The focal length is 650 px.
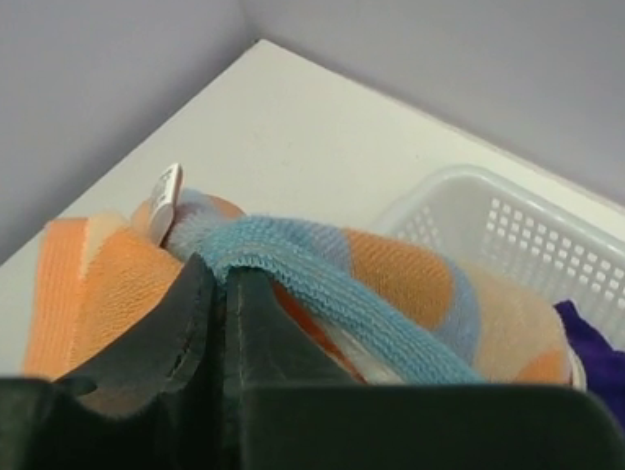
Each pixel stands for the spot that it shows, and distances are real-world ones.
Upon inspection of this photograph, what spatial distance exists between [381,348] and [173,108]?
74.8 centimetres

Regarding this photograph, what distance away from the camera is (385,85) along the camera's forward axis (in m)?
0.73

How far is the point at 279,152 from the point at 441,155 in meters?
0.18

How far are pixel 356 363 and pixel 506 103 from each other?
1.753ft

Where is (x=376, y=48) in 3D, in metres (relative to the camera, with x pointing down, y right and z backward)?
(-0.202, 0.068, -0.691)

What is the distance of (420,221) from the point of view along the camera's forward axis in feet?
1.76

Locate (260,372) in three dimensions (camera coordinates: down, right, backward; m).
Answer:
(0.017, -0.007, -0.080)

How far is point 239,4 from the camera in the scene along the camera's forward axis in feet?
2.65

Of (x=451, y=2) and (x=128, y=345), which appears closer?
(x=128, y=345)

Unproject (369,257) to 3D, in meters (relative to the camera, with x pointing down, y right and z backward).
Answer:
(0.005, 0.012, -0.142)

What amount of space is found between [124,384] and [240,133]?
708 millimetres

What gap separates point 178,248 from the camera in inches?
5.79

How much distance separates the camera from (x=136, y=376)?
0.08 m

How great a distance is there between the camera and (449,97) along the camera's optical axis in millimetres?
667

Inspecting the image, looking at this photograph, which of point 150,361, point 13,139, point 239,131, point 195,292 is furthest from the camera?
point 239,131

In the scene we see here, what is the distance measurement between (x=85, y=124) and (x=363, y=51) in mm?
335

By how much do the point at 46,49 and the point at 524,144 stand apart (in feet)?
1.64

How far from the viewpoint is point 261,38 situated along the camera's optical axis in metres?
0.86

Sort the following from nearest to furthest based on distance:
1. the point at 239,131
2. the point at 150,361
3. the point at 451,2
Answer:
the point at 150,361 → the point at 451,2 → the point at 239,131

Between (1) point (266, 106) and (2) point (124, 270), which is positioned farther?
(1) point (266, 106)

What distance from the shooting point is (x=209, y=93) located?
81.5 cm

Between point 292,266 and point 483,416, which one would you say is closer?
point 483,416

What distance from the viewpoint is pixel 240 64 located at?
834 millimetres
